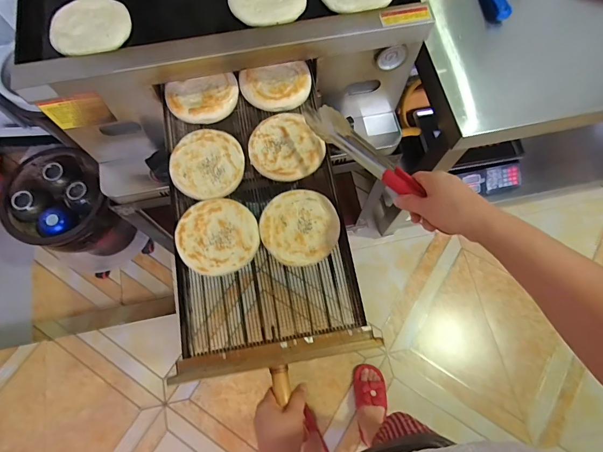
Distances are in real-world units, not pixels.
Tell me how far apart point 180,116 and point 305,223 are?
0.298m

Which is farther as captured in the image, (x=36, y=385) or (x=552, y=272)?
(x=36, y=385)

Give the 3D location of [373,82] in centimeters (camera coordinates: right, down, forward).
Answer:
(14.2, -28.2, 71.4)

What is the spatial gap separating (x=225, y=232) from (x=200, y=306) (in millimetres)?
123

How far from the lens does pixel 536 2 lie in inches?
47.04

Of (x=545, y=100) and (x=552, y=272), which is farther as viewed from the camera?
(x=545, y=100)

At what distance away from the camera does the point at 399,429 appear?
30.03 inches

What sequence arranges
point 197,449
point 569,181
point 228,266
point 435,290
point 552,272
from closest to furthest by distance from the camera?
point 552,272 < point 228,266 < point 197,449 < point 435,290 < point 569,181

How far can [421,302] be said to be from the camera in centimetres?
135.3

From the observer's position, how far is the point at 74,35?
0.594 metres

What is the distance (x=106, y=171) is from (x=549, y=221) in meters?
1.477

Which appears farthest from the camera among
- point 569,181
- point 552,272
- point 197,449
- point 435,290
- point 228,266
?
point 569,181

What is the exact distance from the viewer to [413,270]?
1.378 m

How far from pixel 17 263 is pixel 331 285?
1490 mm

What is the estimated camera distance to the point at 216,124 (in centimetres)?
65.1

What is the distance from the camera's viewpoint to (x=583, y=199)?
1.375 metres

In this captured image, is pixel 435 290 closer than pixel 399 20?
No

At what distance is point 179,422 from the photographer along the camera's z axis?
1.212 m

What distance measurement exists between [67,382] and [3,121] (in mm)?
1014

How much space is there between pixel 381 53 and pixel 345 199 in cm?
71.5

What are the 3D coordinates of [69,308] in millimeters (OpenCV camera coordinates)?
(-877, 311, 1380)

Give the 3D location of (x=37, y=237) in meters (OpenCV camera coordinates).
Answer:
(-0.812, 0.034, 1.124)

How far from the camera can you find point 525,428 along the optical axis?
121.2 cm
